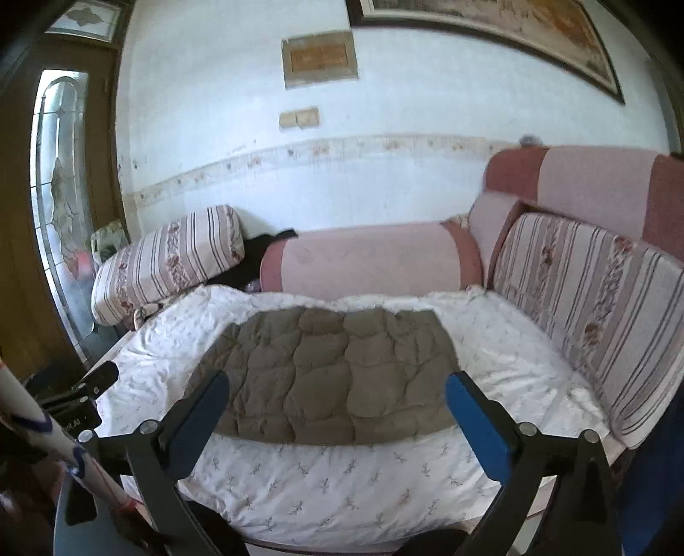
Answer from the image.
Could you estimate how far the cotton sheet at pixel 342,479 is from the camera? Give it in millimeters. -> Looks like 340 mm.
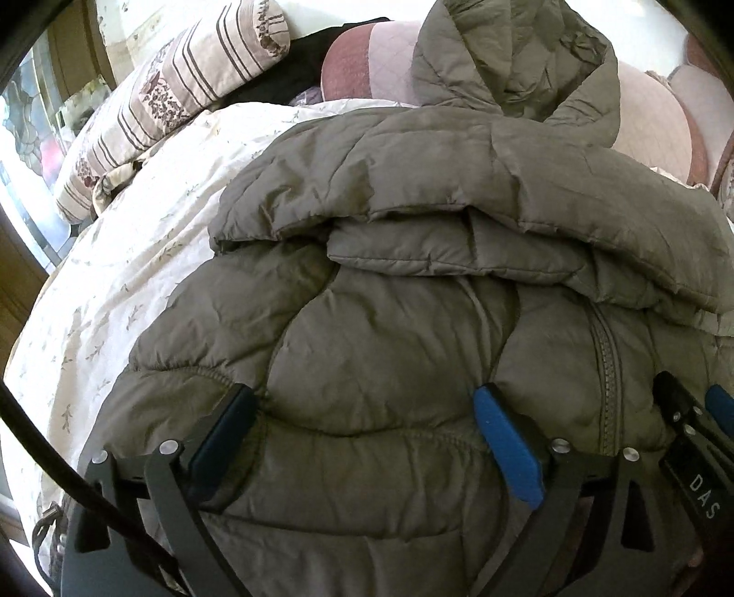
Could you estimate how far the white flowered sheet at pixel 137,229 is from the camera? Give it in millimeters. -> Looks like 299 mm.
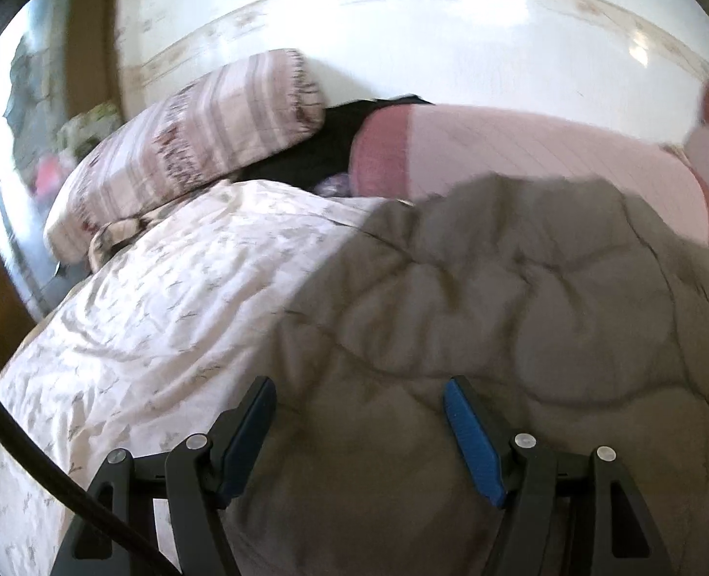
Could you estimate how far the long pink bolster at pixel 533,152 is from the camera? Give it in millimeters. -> Looks like 407 mm.
